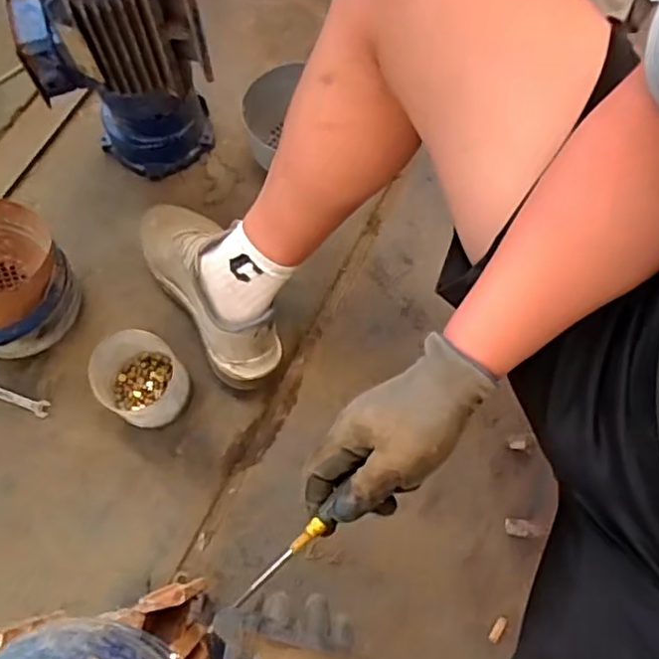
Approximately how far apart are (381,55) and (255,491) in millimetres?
570

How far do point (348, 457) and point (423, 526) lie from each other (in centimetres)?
42.8

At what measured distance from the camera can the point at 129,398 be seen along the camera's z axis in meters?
0.888

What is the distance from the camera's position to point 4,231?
0.882m

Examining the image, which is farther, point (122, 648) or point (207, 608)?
point (207, 608)

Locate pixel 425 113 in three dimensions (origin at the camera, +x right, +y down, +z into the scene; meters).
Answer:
(0.090, -0.200, 0.579)

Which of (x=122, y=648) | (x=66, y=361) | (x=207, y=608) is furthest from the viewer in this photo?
(x=66, y=361)

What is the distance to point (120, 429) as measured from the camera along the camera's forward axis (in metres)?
0.887

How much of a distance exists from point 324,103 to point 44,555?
668mm

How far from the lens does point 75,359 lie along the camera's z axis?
3.013 ft

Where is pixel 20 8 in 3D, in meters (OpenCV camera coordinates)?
(-0.407, -0.423, 0.827)

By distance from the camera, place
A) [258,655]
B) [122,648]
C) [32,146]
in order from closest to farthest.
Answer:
1. [258,655]
2. [122,648]
3. [32,146]

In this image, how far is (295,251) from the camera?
73.6cm

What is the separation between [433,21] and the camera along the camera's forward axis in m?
0.543

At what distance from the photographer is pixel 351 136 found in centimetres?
62.4

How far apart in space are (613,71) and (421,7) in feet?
0.577

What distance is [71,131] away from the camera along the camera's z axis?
3.575ft

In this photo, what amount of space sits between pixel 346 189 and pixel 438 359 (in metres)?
0.280

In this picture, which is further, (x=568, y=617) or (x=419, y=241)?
(x=419, y=241)

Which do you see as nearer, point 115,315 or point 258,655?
point 258,655

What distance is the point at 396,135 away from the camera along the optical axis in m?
0.612

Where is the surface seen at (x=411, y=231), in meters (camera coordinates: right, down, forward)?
(0.138, -0.164, 1.037)

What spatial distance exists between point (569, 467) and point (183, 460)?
1.849 ft
